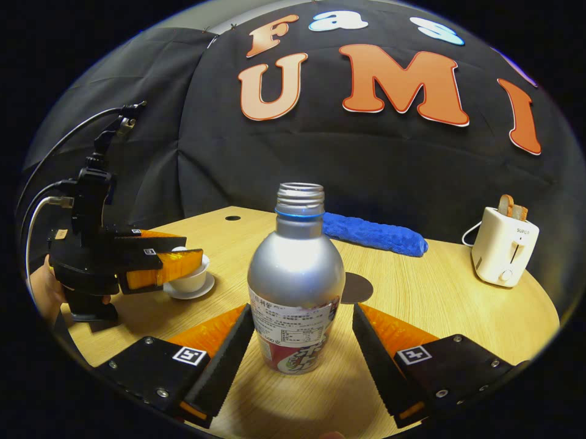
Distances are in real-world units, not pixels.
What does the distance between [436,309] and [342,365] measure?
0.168m

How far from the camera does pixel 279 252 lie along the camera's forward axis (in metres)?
0.098

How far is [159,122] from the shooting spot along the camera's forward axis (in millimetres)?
605

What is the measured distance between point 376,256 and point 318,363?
0.280 m

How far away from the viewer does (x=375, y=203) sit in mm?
476

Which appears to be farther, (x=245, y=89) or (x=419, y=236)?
(x=245, y=89)

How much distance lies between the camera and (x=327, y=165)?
0.490 meters

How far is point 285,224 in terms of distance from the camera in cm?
9.7

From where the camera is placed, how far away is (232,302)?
0.222 m

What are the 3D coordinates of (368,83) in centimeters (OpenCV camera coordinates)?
(18.0, -38.3, 34.1)

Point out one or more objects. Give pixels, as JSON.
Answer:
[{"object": "white toaster", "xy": [504, 247]}]

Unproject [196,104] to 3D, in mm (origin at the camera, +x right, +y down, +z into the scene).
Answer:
(-371, -497, 556)

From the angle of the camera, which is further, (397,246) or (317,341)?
(397,246)

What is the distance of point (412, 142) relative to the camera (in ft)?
1.201

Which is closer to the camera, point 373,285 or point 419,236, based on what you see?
point 373,285

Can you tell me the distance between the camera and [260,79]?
1.468 ft

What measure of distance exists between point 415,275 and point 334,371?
24.7cm

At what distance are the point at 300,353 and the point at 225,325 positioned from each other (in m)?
0.056
